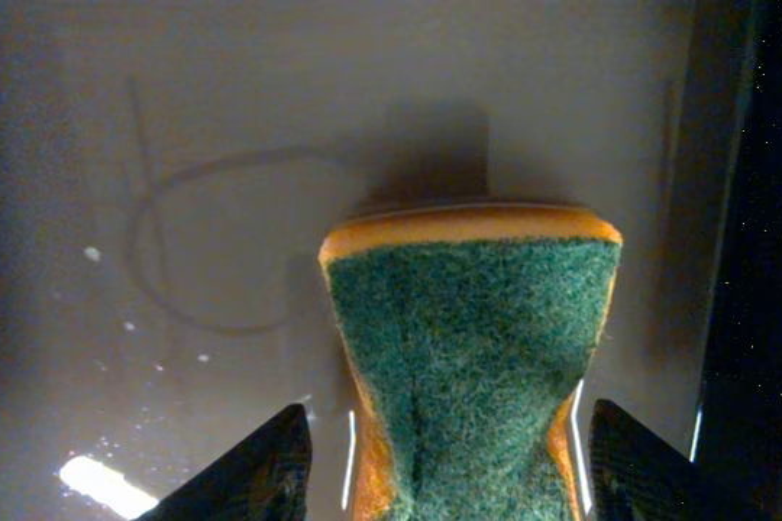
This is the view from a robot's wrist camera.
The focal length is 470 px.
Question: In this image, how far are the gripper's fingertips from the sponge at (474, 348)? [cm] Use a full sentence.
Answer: From the end effector fingertips to the sponge at (474, 348) it is 2.0 cm.

